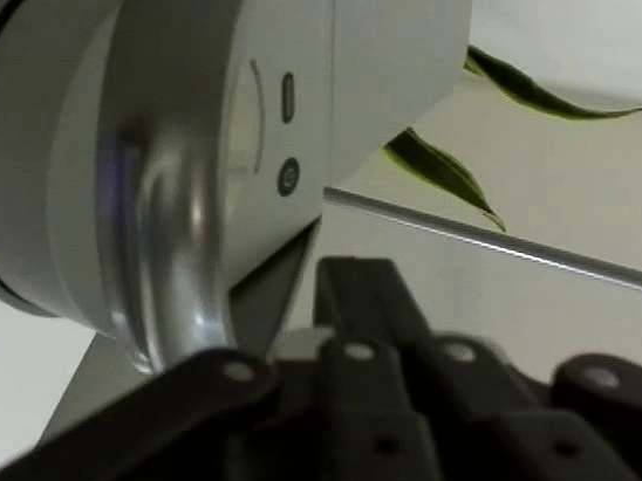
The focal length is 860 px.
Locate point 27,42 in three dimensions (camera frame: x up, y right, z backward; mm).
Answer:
(47, -69, -194)

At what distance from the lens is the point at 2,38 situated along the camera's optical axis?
197 mm

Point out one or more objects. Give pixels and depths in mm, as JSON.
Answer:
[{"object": "buttons", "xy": [288, 177], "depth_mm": 279}]

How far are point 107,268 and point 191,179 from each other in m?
0.03

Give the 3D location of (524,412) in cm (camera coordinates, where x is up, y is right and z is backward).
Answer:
(-2.1, 2.4, -11.0)

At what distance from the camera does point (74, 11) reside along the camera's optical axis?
195mm

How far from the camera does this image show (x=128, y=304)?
179mm

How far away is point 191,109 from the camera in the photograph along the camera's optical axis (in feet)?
0.56

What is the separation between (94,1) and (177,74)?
0.131 feet

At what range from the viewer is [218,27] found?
177mm

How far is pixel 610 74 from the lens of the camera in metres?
1.09

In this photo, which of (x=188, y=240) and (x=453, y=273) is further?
(x=453, y=273)

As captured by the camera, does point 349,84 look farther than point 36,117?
Yes

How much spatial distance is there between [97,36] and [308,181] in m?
0.12

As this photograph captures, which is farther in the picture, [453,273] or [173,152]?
[453,273]

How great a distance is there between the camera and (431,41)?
37.5 cm

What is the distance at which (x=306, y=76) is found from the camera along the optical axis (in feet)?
0.91
